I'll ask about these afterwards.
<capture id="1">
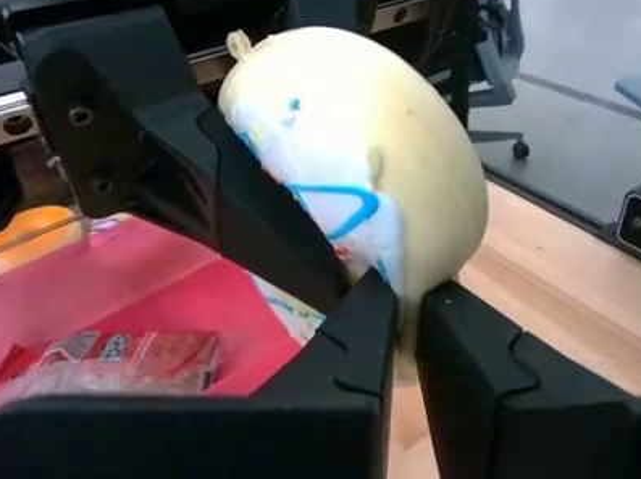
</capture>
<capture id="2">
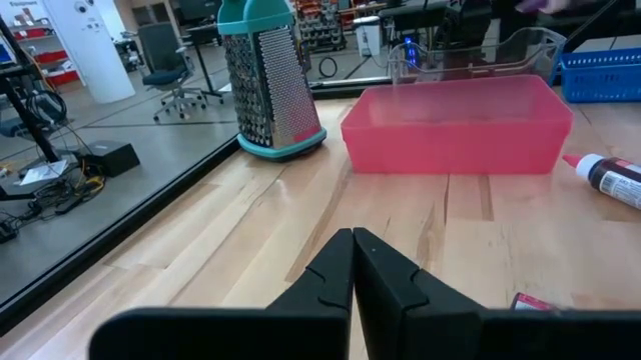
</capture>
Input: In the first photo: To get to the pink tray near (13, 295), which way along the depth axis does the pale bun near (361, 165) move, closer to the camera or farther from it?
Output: Farther.
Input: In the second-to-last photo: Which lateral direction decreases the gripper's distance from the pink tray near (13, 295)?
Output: Left.
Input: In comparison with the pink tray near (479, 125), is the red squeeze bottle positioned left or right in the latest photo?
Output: Right.
